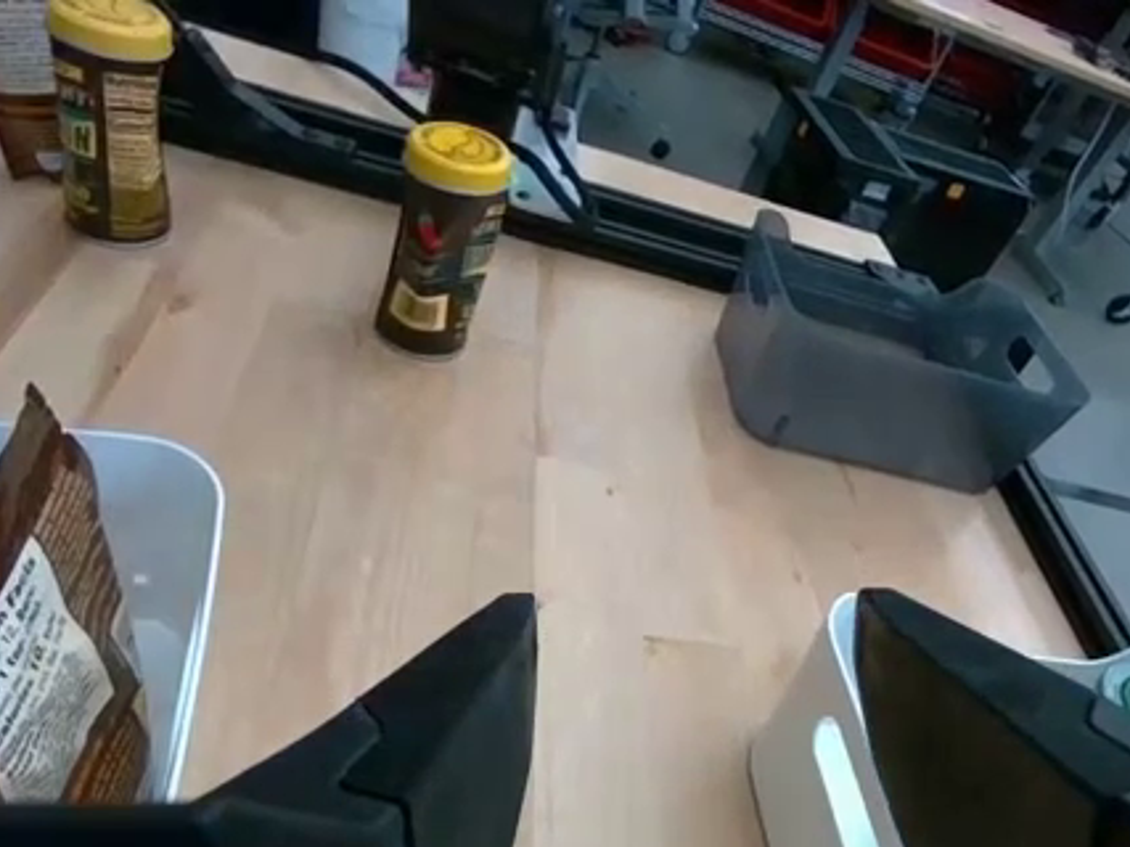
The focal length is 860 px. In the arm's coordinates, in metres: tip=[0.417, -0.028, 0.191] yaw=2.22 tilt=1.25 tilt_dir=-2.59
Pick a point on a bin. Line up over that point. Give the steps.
Bin: pixel (152, 610)
Going straight down, the gripper lands: below the picture
Gap right in the picture ≈ -0.120 m
Gap up in the picture ≈ 0.120 m
Picture right, in the arm's axes = (cos(yaw), sin(yaw)) = (cos(2.22), sin(2.22)) = (-0.605, 0.797)
Picture up, in the arm's axes = (-sin(yaw), cos(yaw)) = (-0.797, -0.605)
Move = gap right × picture right + gap up × picture up = -0.120 × (-0.605, 0.797) + 0.120 × (-0.797, -0.605) = (-0.023, -0.168) m
New position = tip + move = (0.417, -0.028) + (-0.023, -0.168) = (0.394, -0.196) m
Length of the move = √((-0.023)² + (-0.168)²) = 0.170 m
Lined up already (within 0.02 m)? 0.170 ≥ 0.02, so no
